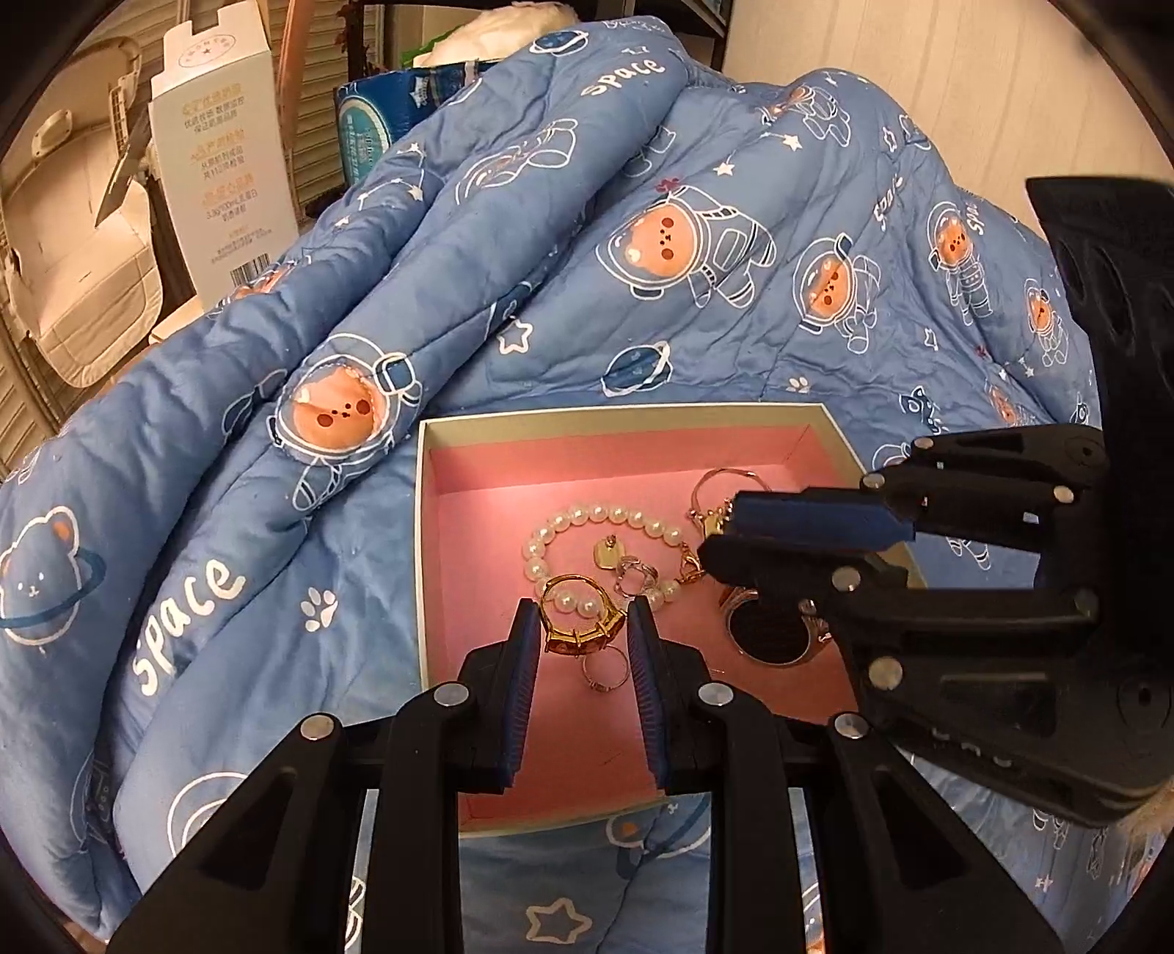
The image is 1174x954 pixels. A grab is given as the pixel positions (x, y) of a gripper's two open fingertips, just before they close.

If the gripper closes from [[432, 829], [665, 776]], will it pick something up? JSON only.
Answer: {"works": true}

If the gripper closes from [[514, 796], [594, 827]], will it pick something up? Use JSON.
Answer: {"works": false, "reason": "finger_hits_object"}

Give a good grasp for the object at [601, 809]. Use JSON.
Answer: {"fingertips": [[547, 774], [562, 851]]}

